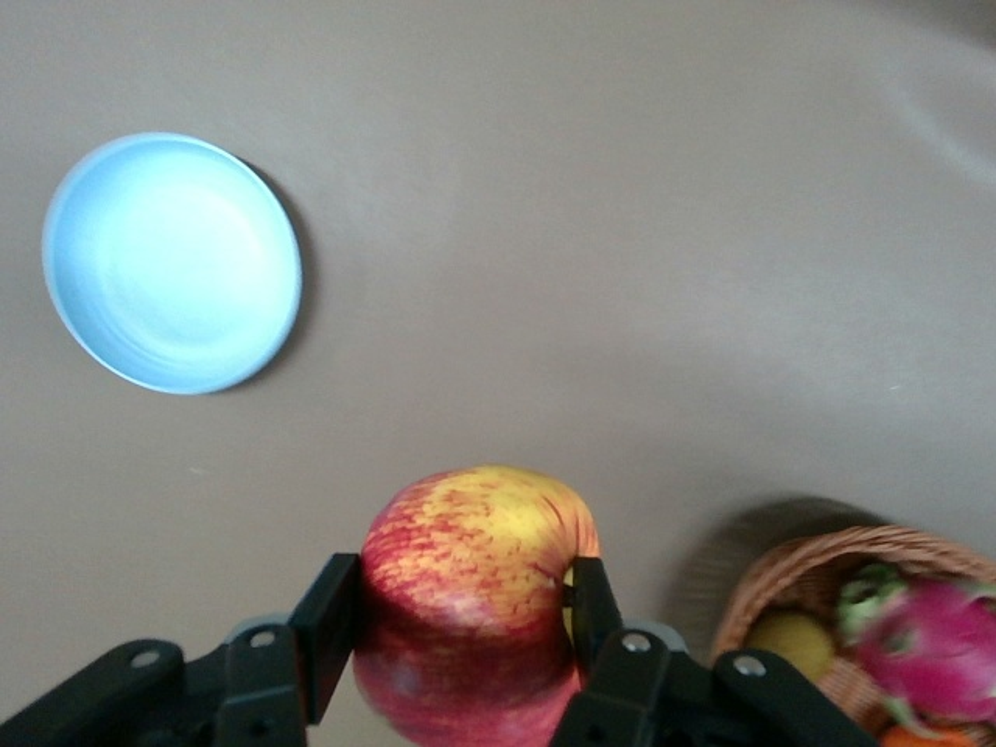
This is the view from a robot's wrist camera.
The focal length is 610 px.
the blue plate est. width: 7.9 inches
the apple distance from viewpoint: 5.2 inches
